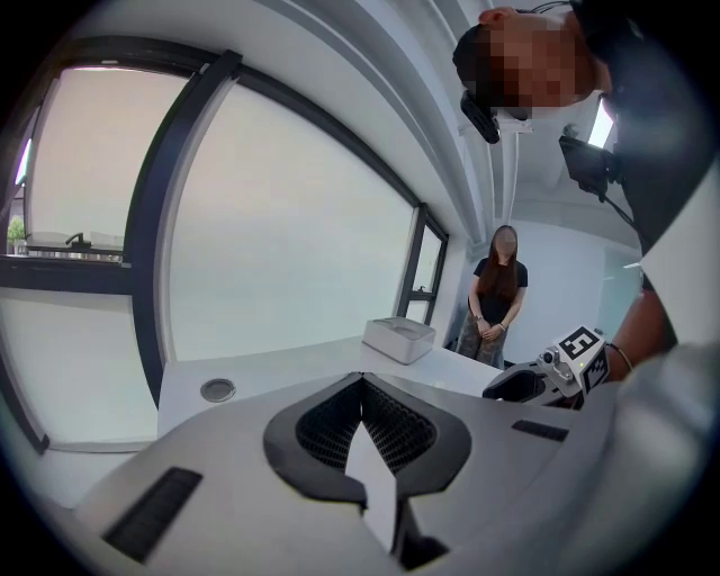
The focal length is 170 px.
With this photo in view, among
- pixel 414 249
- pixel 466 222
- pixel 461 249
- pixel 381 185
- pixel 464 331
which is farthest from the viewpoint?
pixel 461 249

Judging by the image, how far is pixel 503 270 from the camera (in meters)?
1.058

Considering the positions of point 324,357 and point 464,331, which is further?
point 464,331

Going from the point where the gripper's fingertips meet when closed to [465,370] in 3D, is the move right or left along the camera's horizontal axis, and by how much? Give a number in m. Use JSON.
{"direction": "right", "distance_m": 0.378}

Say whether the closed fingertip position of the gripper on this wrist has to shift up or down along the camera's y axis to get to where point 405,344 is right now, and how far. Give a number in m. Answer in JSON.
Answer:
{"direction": "down", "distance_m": 0.124}

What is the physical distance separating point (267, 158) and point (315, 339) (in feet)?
3.105

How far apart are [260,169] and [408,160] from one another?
2.725 ft

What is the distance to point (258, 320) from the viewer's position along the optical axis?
0.694 metres

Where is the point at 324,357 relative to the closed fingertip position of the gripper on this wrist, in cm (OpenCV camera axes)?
(-10.9, 14.8, 36.0)

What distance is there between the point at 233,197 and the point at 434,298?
2.269m

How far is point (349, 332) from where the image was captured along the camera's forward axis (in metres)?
1.167

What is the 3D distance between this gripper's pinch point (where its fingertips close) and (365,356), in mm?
453

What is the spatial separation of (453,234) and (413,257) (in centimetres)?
98.9

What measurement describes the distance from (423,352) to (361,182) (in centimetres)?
97.9

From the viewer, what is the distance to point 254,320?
683 mm

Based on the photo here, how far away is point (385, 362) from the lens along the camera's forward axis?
1.672 ft

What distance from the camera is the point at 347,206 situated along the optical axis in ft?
2.988

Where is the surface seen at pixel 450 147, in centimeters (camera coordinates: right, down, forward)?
(62.4, -96.3, 88.2)

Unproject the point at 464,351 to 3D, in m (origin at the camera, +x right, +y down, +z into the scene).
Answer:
(0.855, 0.517, 1.212)

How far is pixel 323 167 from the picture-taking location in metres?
0.741

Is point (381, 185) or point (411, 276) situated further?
point (411, 276)

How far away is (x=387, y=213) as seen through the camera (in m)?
1.179

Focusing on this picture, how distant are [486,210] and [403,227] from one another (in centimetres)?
107.7

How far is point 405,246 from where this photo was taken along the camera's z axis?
1.463 meters

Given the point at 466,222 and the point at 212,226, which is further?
the point at 466,222

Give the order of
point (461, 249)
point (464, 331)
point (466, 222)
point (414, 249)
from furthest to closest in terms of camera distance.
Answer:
point (461, 249)
point (466, 222)
point (414, 249)
point (464, 331)

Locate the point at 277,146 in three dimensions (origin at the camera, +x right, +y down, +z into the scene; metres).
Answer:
(-0.351, -0.608, 0.561)
